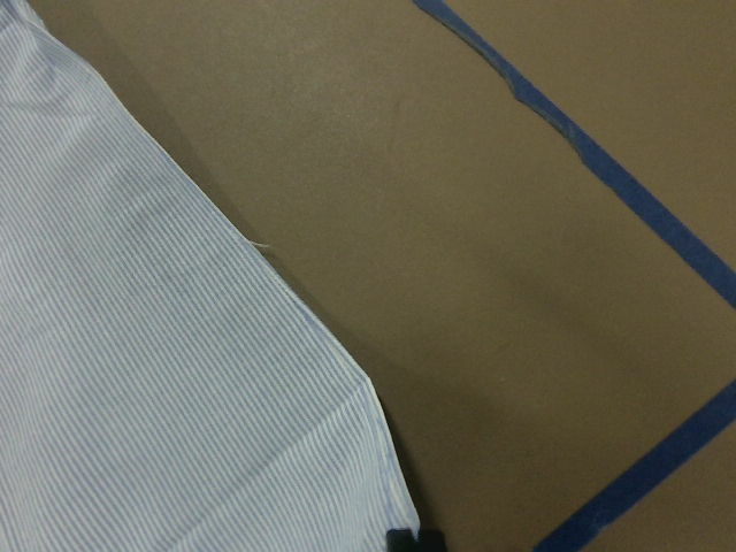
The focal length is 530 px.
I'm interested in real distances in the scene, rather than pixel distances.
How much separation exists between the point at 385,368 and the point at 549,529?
8.2 centimetres

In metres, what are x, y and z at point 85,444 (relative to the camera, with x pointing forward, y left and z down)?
(0.219, 0.117, 0.070)

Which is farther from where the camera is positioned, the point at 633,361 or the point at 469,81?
the point at 469,81

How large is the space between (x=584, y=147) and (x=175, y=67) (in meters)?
0.20

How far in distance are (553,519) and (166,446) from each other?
15.2 centimetres

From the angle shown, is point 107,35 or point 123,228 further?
point 107,35

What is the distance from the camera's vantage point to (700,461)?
0.605 ft

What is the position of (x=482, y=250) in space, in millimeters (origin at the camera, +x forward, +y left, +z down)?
(217, -46, -10)

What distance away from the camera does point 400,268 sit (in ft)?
0.73

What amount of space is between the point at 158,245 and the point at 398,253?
110mm

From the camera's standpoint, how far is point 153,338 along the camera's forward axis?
23.1 centimetres

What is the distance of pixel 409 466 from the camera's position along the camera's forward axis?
0.20 m

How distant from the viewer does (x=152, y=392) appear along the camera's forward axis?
8.86 inches

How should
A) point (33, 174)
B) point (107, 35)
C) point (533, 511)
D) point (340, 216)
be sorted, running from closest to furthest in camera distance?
point (533, 511), point (340, 216), point (33, 174), point (107, 35)

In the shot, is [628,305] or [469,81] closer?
[628,305]

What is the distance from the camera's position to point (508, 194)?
0.721 feet

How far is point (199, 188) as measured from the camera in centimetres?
24.9

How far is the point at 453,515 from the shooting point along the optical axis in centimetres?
19.6

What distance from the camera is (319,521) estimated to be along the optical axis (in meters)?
0.20

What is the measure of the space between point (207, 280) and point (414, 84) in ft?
0.42

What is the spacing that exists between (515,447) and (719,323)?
0.285 feet

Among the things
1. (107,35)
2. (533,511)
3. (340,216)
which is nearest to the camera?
(533,511)

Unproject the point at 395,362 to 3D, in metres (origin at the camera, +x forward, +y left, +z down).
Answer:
(0.213, -0.010, 0.035)
